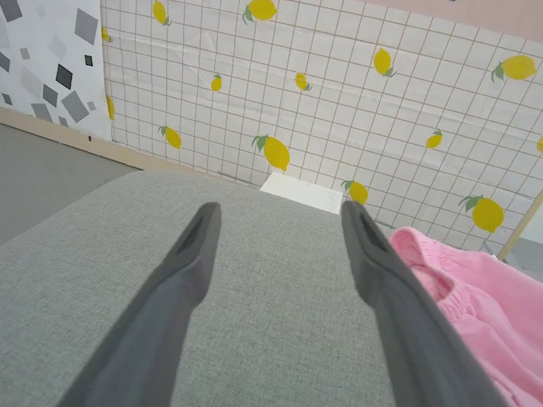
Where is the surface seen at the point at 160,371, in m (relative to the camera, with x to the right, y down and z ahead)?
(-0.024, 0.036, 0.067)

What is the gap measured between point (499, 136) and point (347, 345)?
2.444 ft

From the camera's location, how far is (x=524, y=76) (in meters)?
0.65

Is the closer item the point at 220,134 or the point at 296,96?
the point at 296,96

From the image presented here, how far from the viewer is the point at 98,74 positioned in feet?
3.04

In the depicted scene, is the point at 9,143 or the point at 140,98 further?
the point at 9,143

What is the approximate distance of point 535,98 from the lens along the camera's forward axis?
666mm

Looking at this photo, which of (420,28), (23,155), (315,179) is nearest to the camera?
(420,28)

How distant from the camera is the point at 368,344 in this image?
0.23 meters

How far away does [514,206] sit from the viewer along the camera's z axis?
790 millimetres

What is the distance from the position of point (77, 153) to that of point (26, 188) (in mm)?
250

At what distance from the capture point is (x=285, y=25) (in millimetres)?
732

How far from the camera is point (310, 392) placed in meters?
0.19

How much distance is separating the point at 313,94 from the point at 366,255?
0.77 meters

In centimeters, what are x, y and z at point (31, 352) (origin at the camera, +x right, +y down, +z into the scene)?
(-15.3, 9.5, 19.3)

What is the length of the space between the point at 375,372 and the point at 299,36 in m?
0.74

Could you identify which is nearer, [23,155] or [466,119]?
[466,119]

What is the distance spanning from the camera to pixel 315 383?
0.20 m

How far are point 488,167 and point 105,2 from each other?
1111 millimetres

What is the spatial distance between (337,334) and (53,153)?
3.955 ft

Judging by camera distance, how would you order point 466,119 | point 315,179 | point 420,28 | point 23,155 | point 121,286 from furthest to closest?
point 23,155
point 315,179
point 466,119
point 420,28
point 121,286

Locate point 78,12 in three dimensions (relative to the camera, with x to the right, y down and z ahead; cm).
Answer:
(-56.0, -55.3, 84.3)

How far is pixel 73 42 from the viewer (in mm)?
895
